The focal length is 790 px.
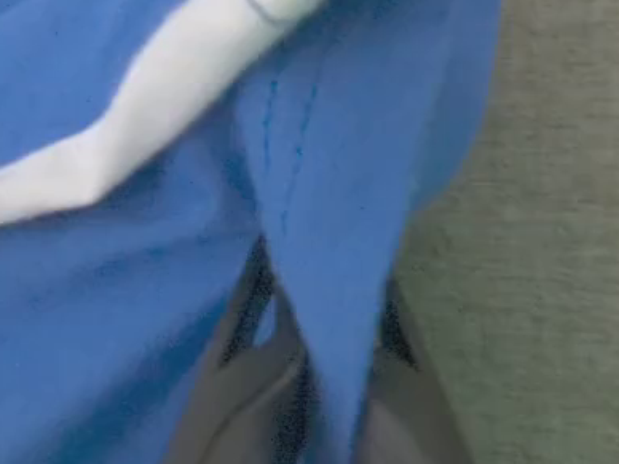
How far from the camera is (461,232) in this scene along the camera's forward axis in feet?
0.43

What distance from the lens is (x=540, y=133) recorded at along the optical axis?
0.13 metres

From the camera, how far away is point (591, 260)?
12.5cm

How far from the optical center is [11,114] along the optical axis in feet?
0.44

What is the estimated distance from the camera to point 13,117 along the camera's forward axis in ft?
0.44
